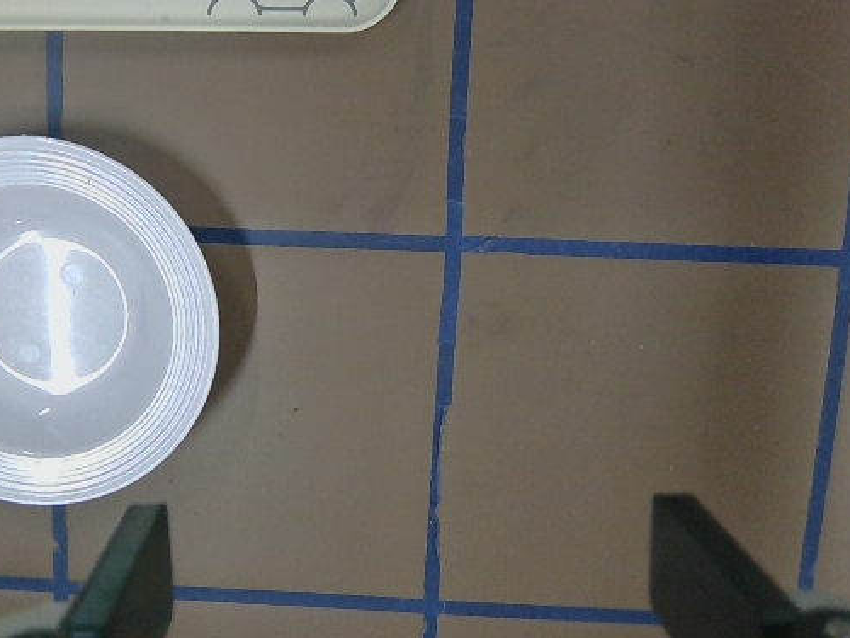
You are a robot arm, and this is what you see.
the plate at pixel (34, 317) lateral offset from jaws:
left by 8.2 in
end effector to the plate at pixel (34, 317) axial:
13.0 in
